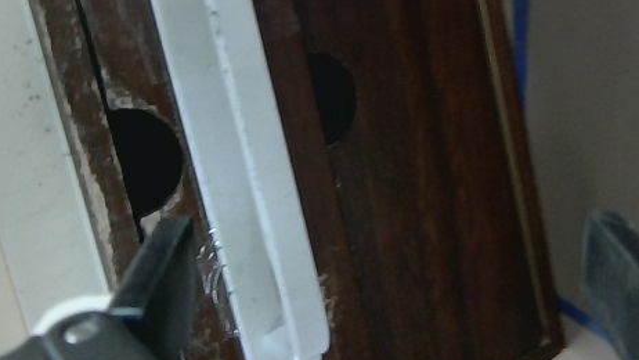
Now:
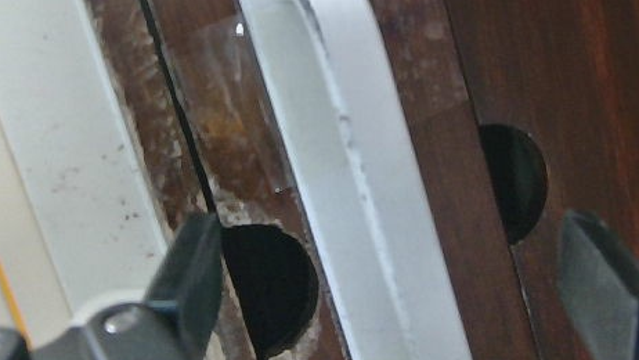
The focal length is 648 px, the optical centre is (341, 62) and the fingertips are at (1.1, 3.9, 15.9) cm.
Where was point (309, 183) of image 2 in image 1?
[180, 77]
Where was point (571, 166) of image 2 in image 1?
[374, 91]
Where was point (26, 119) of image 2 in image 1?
out of view
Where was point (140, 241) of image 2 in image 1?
[40, 118]
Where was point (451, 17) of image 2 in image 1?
out of view
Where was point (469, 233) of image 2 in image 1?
[299, 131]
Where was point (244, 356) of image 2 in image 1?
[122, 210]
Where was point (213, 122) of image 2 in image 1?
[108, 25]
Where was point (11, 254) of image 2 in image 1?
out of view
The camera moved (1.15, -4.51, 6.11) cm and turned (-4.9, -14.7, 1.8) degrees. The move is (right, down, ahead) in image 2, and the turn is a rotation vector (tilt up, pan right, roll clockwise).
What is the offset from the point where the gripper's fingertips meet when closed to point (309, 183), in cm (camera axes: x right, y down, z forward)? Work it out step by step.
In image 1: (180, 77)
Lens distortion: small
Corrected for the turn = (180, 77) rotated by (4.9, 14.7, -1.8) degrees = (349, 24)
Shift in y = 24 - 183 = -159 px
Pixels from centre = 24 - 62 = -38 px
Depth = (focal length * move down - pixels from centre * move ahead) / shift = (648 * (-4.51) - (-38) * 6.11) / (-159) = (-2922.48 - (-232.18)) / (-159) = -2690.3 / (-159) = 16.9 cm
Right of the camera = (x - centre x) * depth / focal length = (309 - 341) * 16.9 / 648 = -0.8 cm
Down from the camera = (y - centre y) * depth / focal length = (183 - 62) * 16.9 / 648 = 3.2 cm
Offset = (right, down, depth) - fingertips = (-0.8, 3.2, 16.9) - (1.1, 3.9, 15.9) = (-1.9, -0.7, 1.0) cm
Between the fingers? maybe
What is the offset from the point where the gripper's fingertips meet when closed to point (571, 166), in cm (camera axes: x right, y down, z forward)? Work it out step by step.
In image 1: (374, 91)
Lens distortion: small
Corrected for the turn = (374, 91) rotated by (4.9, 14.7, -1.8) degrees = (547, 31)
Shift in y = 31 - 166 = -135 px
Pixels from centre = 31 - 62 = -31 px
Depth = (focal length * move down - pixels from centre * move ahead) / shift = (648 * (-4.51) - (-31) * 6.11) / (-135) = (-2922.48 - (-189.41)) / (-135) = -2733.07 / (-135) = 20.2 cm
Right of the camera = (x - centre x) * depth / focal length = (571 - 341) * 20.2 / 648 = 7.2 cm
Down from the camera = (y - centre y) * depth / focal length = (166 - 62) * 20.2 / 648 = 3.2 cm
Offset = (right, down, depth) - fingertips = (7.2, 3.2, 20.2) - (1.1, 3.9, 15.9) = (6.1, -0.7, 4.3) cm
Between the fingers? no
